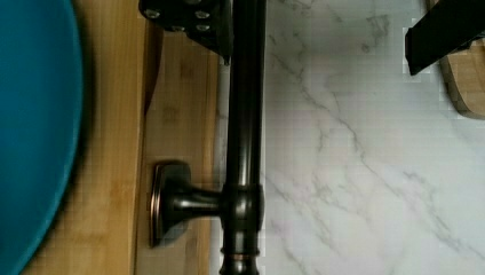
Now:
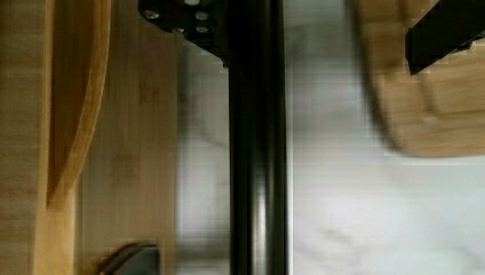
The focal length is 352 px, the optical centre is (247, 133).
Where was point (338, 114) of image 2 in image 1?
[416, 84]
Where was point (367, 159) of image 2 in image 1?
[440, 120]
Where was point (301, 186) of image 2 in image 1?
[385, 141]
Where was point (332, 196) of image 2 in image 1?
[410, 148]
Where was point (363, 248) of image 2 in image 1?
[435, 187]
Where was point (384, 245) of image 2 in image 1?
[453, 186]
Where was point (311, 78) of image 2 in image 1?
[394, 57]
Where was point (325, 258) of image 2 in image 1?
[404, 195]
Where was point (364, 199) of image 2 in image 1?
[437, 151]
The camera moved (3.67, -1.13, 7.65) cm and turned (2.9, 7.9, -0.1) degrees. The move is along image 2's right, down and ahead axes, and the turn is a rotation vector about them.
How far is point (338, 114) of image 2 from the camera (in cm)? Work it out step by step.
In image 1: (416, 84)
Lens distortion: small
With the camera's turn undone = (416, 84) rotated by (-2.9, -7.9, 0.1) degrees = (359, 104)
Shift in x = 359 - 338 = 21 px
Pixels from centre = 359 - 247 = 112 px
Depth = (focal length * move right - pixels from centre * move ahead) / shift = (352 * 3.67 - 112 * 7.65) / 21 = (1291.84 - 856.8) / 21 = 435.04 / 21 = 20.7 cm
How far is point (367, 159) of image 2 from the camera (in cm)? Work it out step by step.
In image 1: (440, 120)
Lens distortion: small
With the camera's turn undone = (440, 120) rotated by (-2.9, -7.9, 0.1) degrees = (381, 138)
Shift in y = 138 - 159 = -21 px
Pixels from centre = 138 - 133 = 5 px
Depth = (focal length * move down - pixels from centre * move ahead) / shift = (352 * (-1.13) - 5 * 7.65) / (-21) = (-397.76 - 38.25) / (-21) = -436.01 / (-21) = 20.8 cm
